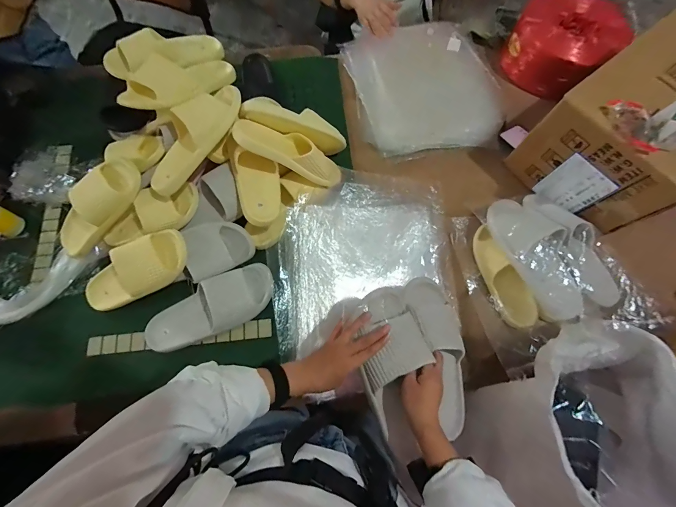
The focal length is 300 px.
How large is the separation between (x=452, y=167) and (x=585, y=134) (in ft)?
0.854

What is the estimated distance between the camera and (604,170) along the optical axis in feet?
1.935

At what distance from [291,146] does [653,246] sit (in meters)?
0.868

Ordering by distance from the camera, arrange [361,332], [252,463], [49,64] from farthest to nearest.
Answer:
[49,64]
[361,332]
[252,463]

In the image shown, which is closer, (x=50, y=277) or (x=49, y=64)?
(x=50, y=277)

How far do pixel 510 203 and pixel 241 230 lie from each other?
608mm

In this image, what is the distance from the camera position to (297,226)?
2.173 ft

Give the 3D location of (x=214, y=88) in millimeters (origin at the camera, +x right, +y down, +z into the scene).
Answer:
(-275, -368, 673)

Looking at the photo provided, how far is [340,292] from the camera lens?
65.9 centimetres

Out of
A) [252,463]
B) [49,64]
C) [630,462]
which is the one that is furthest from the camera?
[49,64]

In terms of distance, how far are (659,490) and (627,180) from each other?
57.2cm

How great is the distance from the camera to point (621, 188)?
1.927ft

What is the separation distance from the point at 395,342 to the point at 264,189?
1.346 ft

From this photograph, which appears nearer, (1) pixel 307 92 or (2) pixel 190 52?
(2) pixel 190 52

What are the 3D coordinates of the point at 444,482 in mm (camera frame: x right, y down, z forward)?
(133, 287, 380)

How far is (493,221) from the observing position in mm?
673

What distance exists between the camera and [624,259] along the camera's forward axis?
2.408 ft

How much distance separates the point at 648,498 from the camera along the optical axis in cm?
55.9

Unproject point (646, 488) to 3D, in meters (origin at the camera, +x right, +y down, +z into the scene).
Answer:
(0.580, 0.443, 0.569)

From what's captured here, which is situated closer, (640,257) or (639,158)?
(639,158)

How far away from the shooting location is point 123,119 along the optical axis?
0.670 metres

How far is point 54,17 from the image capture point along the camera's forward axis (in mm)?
1521

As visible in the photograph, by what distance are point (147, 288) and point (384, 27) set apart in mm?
886
